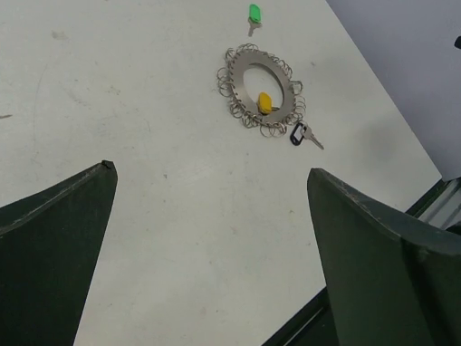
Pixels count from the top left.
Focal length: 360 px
**Question:** In this image, is the yellow-tagged key less than 95 cm from the tips of the fingers? (Y/N)
**Answer:** Y

